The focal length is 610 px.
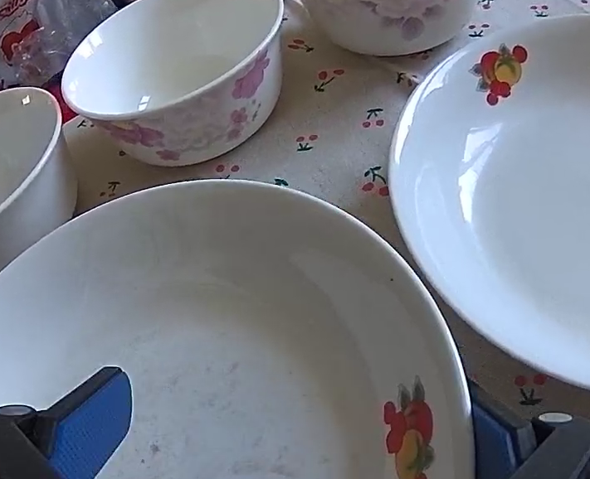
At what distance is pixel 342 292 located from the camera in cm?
15.2

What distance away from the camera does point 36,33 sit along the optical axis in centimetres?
109.8

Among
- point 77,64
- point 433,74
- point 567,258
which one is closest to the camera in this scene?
point 567,258

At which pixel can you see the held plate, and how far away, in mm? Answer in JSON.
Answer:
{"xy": [224, 334], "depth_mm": 169}

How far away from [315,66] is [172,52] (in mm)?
76

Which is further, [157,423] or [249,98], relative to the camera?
[249,98]

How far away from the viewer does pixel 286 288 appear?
0.532 ft

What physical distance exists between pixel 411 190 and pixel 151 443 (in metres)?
0.116

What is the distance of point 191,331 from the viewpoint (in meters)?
0.173

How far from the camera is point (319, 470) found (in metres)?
0.142

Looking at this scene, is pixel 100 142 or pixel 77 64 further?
pixel 100 142

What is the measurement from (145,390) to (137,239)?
0.044 m

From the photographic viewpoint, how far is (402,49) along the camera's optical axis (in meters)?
0.285

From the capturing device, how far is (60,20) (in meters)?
1.110

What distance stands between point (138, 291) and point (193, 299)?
1.9 centimetres

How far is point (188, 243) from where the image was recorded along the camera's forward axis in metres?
0.175

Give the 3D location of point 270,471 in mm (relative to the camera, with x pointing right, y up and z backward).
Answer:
(-6, -58, -146)

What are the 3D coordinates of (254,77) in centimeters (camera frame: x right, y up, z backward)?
(-1.7, 6.8, -25.4)
